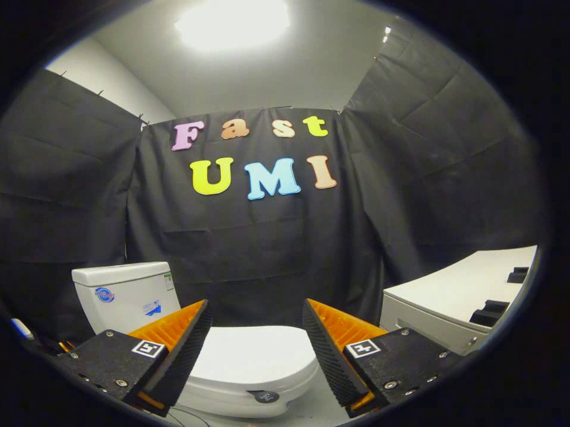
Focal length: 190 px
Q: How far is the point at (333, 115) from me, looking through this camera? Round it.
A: Seen from the camera, the point at (333, 115) lies at a depth of 63 in.
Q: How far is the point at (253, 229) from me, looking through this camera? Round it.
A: Seen from the camera, the point at (253, 229) lies at a depth of 47 in.
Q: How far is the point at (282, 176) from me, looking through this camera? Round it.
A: Seen from the camera, the point at (282, 176) lies at a depth of 53 in.
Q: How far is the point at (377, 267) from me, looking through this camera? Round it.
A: Seen from the camera, the point at (377, 267) lies at a depth of 40 in.
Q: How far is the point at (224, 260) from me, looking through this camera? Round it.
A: Seen from the camera, the point at (224, 260) lies at a depth of 43 in.
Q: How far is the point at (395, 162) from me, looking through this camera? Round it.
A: Seen from the camera, the point at (395, 162) lies at a depth of 38 in.
